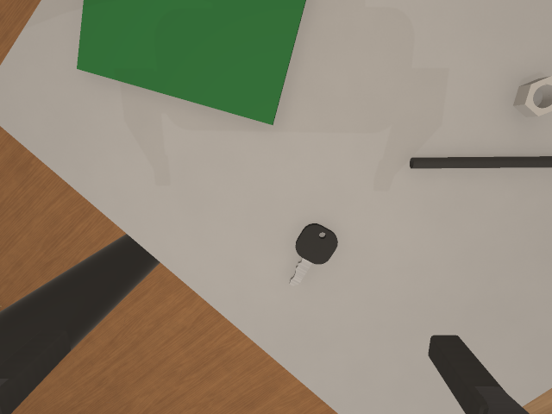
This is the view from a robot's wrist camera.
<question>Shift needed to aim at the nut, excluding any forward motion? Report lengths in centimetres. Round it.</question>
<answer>Right by 13 cm, up by 8 cm.</answer>
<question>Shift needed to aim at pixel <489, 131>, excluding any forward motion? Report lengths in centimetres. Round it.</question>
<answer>Right by 12 cm, up by 6 cm.</answer>
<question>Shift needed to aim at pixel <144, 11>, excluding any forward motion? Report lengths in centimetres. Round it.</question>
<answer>Left by 6 cm, up by 12 cm.</answer>
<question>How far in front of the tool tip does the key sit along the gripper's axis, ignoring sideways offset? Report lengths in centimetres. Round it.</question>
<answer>9 cm.</answer>
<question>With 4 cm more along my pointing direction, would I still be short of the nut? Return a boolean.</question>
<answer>True</answer>
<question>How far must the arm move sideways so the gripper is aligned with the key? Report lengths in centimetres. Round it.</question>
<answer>Right by 3 cm.</answer>
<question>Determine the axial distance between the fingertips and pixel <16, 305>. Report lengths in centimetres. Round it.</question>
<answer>23 cm.</answer>
